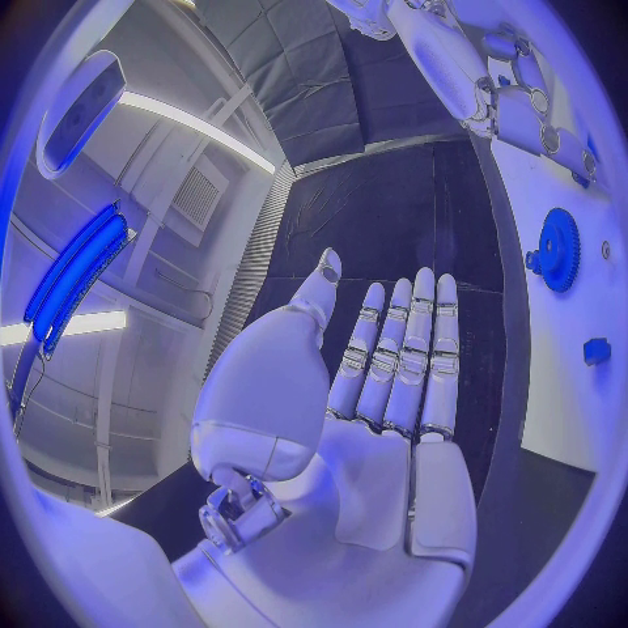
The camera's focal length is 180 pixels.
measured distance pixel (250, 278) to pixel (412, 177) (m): 1.3
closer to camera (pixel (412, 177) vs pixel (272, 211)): pixel (412, 177)
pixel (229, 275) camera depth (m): 1.6
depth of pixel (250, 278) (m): 1.4
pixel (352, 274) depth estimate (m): 0.8
